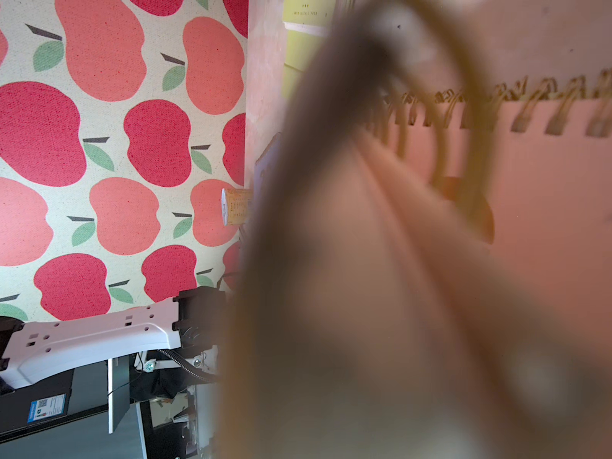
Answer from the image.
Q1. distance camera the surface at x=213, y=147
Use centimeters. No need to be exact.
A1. 68

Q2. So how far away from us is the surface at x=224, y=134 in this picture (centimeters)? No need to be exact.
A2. 68

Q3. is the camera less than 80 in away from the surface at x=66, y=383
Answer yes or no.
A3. Yes.

